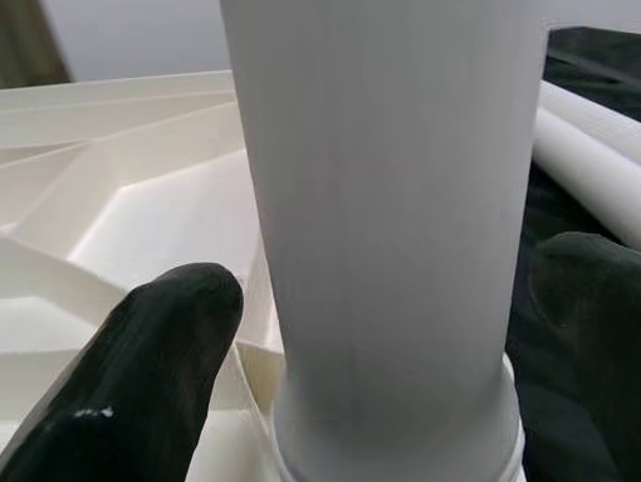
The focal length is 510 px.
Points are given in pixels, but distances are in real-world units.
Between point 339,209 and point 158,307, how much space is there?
34mm

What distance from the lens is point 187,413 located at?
0.072 metres

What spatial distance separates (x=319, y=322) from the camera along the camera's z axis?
0.072 metres

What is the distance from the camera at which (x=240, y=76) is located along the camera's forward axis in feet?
0.207

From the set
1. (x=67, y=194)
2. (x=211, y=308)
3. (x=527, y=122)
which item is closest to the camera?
(x=527, y=122)

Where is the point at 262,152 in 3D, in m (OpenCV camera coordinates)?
(-0.007, -0.011, 0.065)

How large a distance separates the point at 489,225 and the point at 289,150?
2.7cm

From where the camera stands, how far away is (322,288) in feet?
0.226

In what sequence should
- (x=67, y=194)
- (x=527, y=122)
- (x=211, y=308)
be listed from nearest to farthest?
(x=527, y=122) < (x=211, y=308) < (x=67, y=194)

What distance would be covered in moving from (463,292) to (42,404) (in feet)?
0.178

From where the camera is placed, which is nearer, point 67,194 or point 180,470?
point 180,470

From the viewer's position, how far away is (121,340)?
0.069m

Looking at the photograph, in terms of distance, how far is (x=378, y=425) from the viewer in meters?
0.077

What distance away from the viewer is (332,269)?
0.217 ft

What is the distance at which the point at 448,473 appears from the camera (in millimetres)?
80

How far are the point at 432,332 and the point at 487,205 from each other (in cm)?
1.9

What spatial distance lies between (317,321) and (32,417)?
0.037 metres

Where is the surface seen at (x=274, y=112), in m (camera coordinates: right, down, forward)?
(-0.005, -0.015, 0.061)

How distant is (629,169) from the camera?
0.797 ft

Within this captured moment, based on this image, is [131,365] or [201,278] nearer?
[131,365]

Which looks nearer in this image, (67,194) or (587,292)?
(587,292)

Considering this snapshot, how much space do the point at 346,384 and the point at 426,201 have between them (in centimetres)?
3.2

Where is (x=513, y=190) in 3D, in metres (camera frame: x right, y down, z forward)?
(0.024, -0.006, 0.063)
